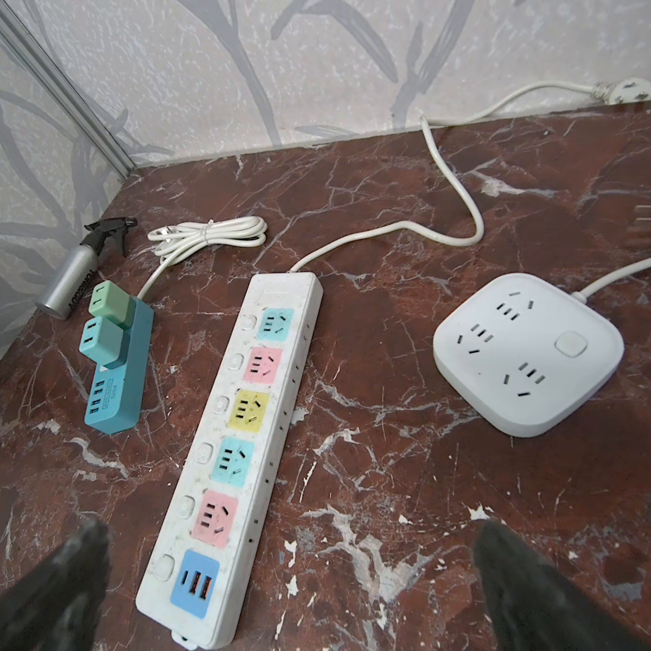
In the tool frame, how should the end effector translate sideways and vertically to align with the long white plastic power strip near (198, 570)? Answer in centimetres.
6.5 cm left, 19.1 cm down
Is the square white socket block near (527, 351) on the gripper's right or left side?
right
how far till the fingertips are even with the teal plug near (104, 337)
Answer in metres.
about 0.299 m
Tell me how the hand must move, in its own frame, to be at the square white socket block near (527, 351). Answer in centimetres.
17.3 cm right, 4.3 cm down, 16.2 cm forward
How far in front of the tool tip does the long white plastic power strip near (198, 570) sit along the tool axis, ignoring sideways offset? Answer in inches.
about 4.3 in
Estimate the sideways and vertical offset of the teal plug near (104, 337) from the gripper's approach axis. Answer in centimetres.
19.8 cm left, 10.5 cm down
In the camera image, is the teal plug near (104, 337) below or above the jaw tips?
above
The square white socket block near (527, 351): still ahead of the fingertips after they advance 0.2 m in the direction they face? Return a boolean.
false
